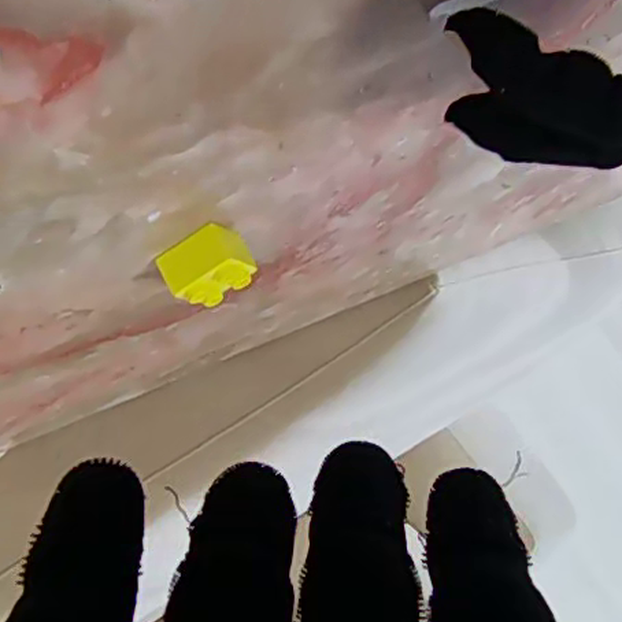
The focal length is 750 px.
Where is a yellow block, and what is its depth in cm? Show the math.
Pixel: (203, 265)
Edges: (172, 291), (244, 243)
Span in pixels = √((244 - 172)² + (291 - 243)²) = 87 px
Real span ≈ 3.8 cm
Depth = focal length × real span / span in pixels = 750 × 3.8 / 87 = 32.8 cm
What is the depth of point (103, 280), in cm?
31.5
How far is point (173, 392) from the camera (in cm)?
52.5
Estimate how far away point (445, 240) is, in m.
0.547
